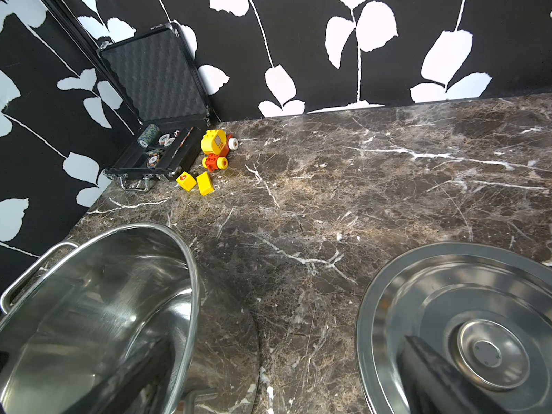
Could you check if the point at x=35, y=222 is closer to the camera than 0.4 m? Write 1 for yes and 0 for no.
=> 0
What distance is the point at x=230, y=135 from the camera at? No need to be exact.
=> 0.58 m.
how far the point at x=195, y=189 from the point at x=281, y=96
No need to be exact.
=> 0.30 m.
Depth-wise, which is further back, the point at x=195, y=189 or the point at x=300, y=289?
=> The point at x=195, y=189.
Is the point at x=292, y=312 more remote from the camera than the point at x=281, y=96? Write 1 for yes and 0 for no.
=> 0
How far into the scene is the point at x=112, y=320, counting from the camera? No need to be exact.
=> 0.33 m.
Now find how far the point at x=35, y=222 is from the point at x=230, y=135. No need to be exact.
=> 0.52 m.
